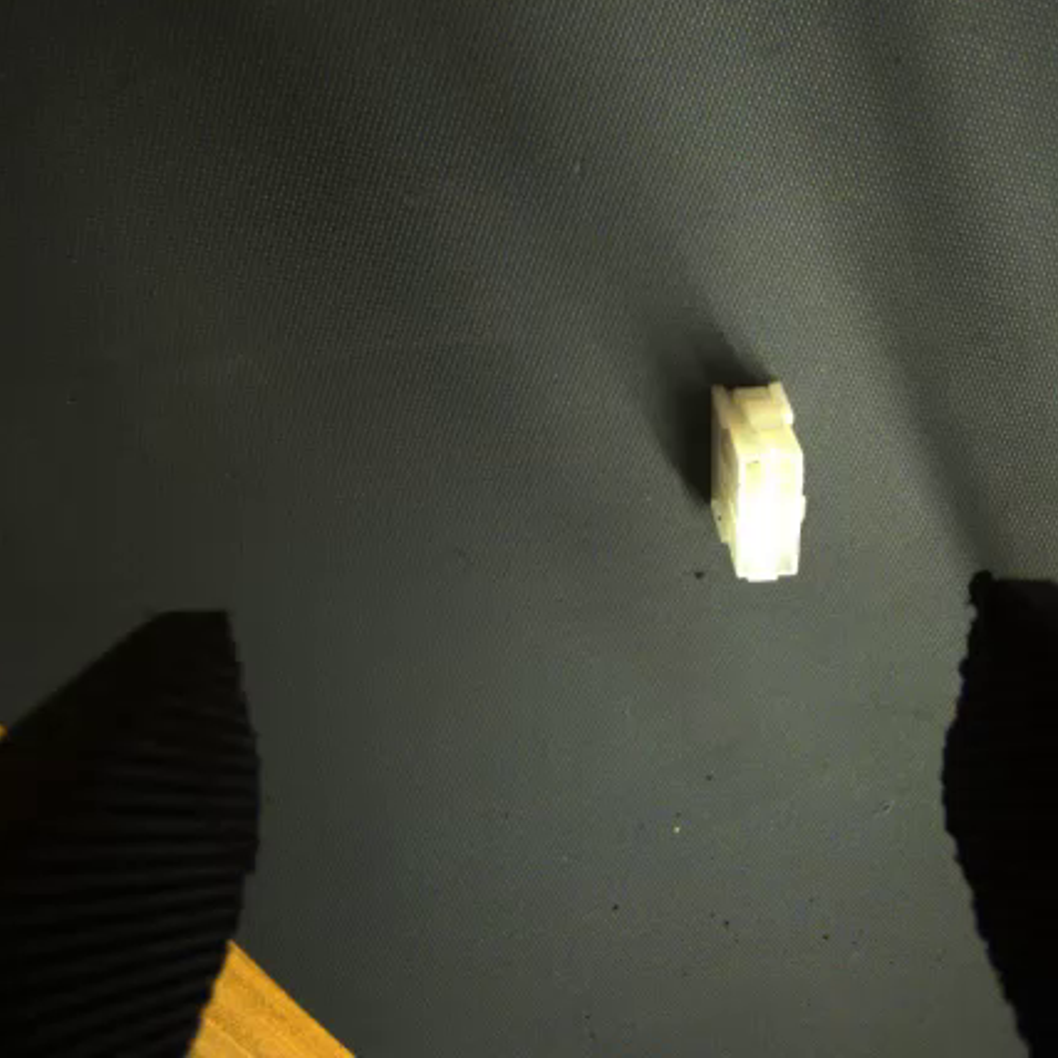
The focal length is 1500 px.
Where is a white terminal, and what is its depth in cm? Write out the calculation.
Position in the image: (759, 506)
Edges: (758, 387), (758, 581)
Size in pixels = 581 - 387 = 194 px
Actual size ≈ 2.8 cm
Distance from the camera = focal length × actual size / size in pixels = 1500 × 2.8 / 194 = 21.6 cm
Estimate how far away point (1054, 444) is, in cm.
22.9
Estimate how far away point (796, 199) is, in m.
0.211
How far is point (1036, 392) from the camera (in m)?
0.225
